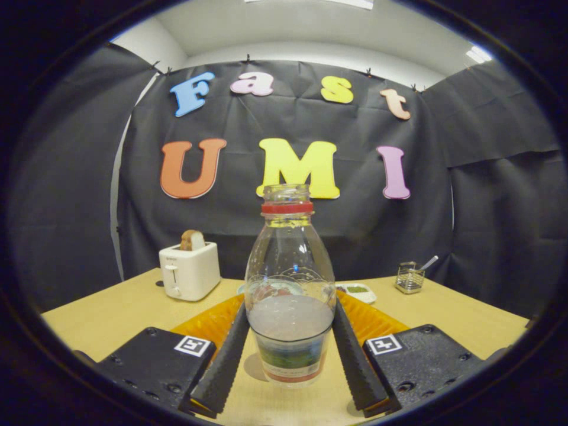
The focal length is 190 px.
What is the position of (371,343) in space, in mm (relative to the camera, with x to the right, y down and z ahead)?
(39, 66, 60)

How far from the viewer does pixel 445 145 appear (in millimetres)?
806

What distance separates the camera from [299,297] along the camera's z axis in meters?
0.095

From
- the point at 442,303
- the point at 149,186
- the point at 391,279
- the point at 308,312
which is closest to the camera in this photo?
the point at 308,312

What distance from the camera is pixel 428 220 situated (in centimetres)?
79.3

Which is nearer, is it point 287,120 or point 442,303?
point 442,303

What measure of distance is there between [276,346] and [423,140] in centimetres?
124.6

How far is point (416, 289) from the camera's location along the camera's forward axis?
48.1 cm

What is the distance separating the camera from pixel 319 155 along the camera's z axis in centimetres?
78.5

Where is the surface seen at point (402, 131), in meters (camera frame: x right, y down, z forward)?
(0.644, -0.527, 0.828)

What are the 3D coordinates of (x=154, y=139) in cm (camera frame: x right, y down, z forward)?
(-63.1, -41.5, 72.6)

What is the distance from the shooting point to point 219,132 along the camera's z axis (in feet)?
2.510

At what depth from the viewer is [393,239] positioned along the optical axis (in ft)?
2.543

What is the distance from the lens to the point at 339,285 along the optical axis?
59.8cm

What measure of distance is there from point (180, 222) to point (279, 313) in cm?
74.9

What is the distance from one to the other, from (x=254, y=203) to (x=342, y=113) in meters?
0.681

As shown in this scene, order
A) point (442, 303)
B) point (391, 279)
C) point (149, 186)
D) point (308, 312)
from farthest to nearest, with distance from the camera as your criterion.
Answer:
point (149, 186) → point (391, 279) → point (442, 303) → point (308, 312)

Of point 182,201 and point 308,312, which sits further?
point 182,201

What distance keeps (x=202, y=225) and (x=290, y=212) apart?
27.23 inches

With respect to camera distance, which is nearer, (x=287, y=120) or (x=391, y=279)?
(x=391, y=279)

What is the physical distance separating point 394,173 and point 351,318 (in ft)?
2.967

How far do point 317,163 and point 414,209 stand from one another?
540 mm

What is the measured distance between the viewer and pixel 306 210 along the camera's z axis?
109 mm
